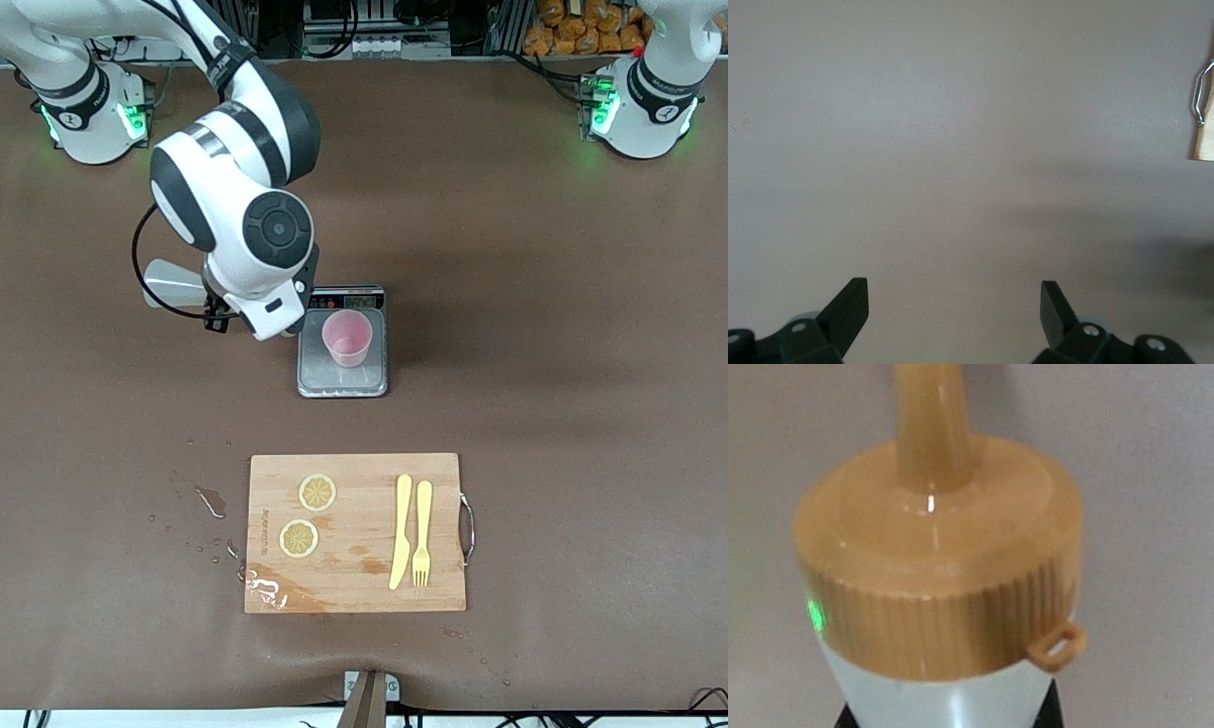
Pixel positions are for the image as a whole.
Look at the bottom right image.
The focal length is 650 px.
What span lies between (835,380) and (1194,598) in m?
0.246

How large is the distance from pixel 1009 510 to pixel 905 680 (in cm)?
3.3

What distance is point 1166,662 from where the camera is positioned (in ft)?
1.415

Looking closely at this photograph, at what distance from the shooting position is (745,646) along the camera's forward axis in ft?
1.728

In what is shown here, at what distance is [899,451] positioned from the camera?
0.111m

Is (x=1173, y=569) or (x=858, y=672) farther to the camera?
(x=1173, y=569)

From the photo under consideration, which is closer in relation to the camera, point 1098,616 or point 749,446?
point 749,446

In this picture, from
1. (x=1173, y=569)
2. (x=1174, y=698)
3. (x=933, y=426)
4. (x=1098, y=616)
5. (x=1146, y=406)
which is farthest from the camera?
(x=1174, y=698)

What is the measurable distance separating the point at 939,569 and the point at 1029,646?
0.83 inches

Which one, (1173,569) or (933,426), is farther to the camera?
(1173,569)

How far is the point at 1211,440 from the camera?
32.1 cm

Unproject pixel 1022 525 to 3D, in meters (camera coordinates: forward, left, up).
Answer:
(0.107, -0.009, 0.004)

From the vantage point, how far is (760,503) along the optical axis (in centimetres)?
42.3

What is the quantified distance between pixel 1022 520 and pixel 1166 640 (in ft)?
1.113

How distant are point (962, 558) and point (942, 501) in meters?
0.012

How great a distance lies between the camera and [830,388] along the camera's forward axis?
354 millimetres

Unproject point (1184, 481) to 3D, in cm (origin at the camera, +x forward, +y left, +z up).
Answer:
(34.1, -11.5, 3.5)

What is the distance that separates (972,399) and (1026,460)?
0.747 ft

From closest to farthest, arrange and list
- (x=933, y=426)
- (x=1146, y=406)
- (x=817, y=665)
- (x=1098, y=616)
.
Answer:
1. (x=933, y=426)
2. (x=1146, y=406)
3. (x=1098, y=616)
4. (x=817, y=665)

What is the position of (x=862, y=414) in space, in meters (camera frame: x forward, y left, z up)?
(0.360, 0.061, 0.074)

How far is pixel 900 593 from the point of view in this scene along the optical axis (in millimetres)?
103

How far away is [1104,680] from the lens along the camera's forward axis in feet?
1.496

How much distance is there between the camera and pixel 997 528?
0.107 m
